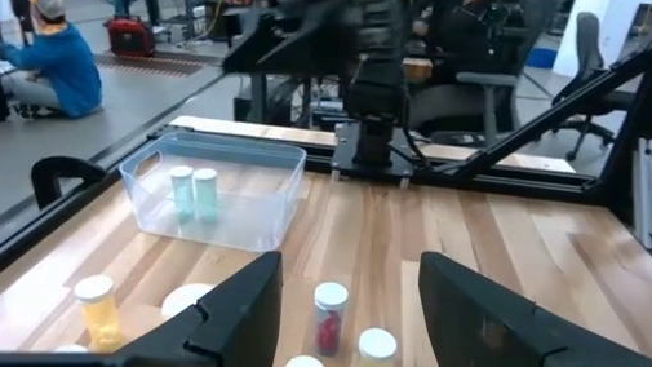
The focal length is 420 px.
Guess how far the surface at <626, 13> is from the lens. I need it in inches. 146.2in, roughly.
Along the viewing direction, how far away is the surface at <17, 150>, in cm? The surface at <17, 150> sits about 256.1cm away.
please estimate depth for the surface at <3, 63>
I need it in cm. It's about 333.1cm away.
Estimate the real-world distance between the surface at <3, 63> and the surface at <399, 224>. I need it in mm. roughly 3994mm
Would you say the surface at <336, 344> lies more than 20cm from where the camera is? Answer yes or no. Yes
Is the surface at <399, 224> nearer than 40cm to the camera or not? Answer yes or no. No
